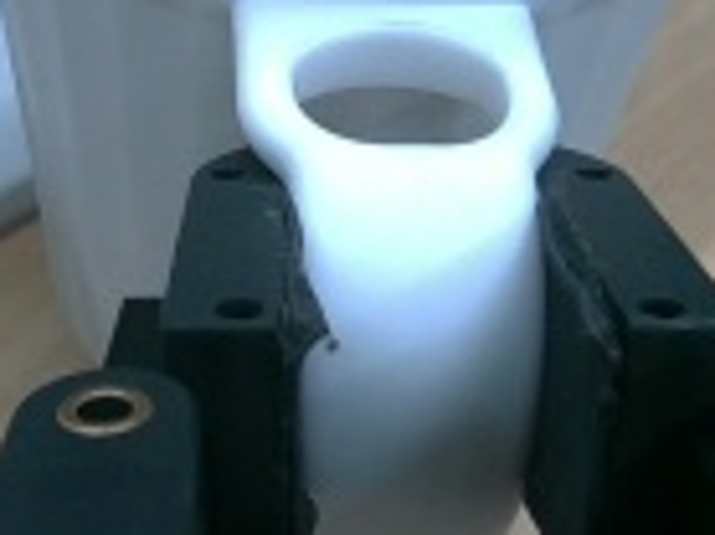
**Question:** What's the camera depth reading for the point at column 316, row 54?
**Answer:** I'd estimate 4.0 in.

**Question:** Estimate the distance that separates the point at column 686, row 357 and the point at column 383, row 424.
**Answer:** Approximately 1.0 in.

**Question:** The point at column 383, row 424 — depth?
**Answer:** I'd estimate 3.6 in.

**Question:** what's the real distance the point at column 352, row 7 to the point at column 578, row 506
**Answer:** About 2.0 in apart.

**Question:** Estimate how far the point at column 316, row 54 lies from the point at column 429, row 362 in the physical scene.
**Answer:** Around 1.2 in, point to point.

